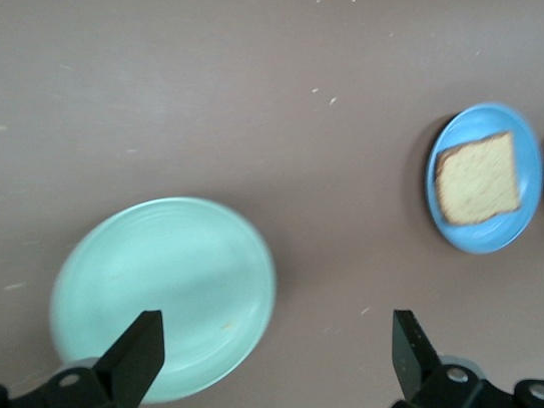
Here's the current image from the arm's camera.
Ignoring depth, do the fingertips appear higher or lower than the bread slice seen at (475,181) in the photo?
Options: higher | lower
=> lower
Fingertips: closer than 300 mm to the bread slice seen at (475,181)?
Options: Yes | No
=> No
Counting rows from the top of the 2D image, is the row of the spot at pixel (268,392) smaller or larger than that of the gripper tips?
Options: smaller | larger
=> larger
